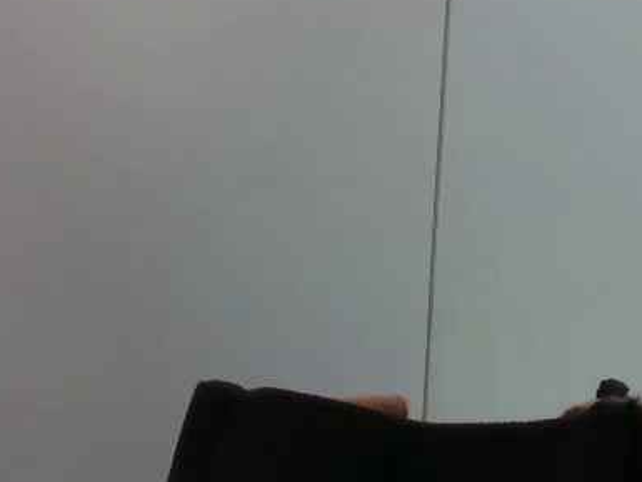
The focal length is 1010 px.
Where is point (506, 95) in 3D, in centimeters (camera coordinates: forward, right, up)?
(66.2, 12.0, 9.4)

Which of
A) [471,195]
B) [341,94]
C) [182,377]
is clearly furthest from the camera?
[471,195]

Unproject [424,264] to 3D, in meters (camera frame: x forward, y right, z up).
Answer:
(0.605, 0.062, -0.014)

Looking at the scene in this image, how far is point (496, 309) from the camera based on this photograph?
0.655m

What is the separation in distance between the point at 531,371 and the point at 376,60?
24.4cm

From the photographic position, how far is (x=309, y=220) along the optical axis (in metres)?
0.540

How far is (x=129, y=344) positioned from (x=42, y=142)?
98 mm

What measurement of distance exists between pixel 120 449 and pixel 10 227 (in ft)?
0.372

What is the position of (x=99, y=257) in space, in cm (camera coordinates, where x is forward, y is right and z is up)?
(45.5, -9.8, -0.8)

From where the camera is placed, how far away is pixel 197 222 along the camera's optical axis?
490 millimetres

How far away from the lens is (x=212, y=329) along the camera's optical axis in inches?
19.58

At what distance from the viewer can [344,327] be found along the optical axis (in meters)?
0.559

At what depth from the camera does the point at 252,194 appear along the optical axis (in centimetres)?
51.3

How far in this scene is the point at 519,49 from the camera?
67.1 centimetres

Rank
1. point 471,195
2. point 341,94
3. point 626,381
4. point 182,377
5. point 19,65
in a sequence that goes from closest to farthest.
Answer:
1. point 19,65
2. point 182,377
3. point 341,94
4. point 471,195
5. point 626,381

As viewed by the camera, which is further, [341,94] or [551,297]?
[551,297]

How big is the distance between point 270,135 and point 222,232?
59mm

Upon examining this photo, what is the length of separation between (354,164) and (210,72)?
0.106 meters

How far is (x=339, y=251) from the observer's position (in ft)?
1.822

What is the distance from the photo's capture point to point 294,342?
533 mm

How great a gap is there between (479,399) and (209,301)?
22.6 cm

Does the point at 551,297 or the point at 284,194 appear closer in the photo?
the point at 284,194

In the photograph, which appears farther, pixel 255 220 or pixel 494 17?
pixel 494 17
